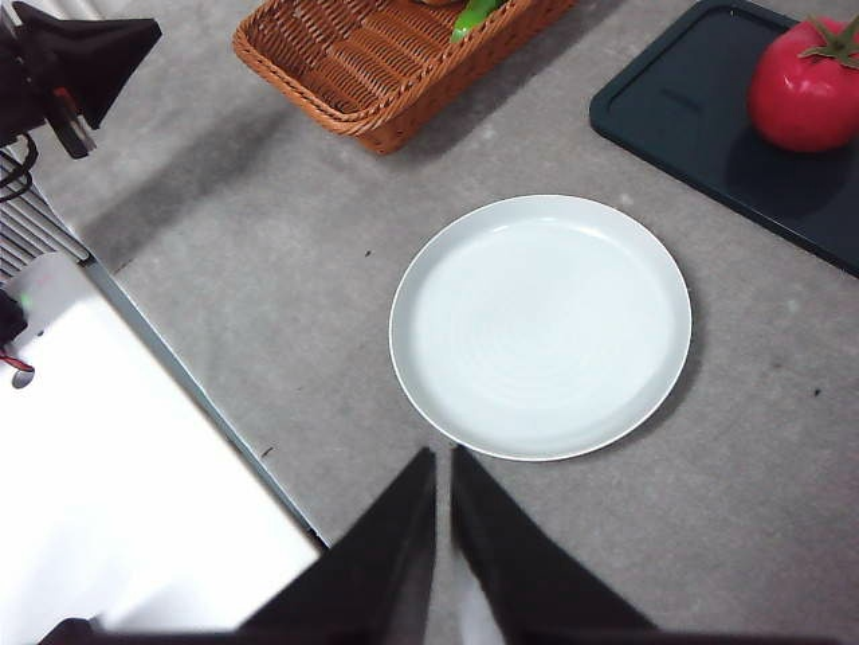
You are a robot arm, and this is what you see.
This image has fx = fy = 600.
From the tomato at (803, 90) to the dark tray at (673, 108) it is 10.1 centimeters.
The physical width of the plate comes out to 18.6 centimeters.
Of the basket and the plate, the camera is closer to the plate.
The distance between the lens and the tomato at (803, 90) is 35.7 centimeters.
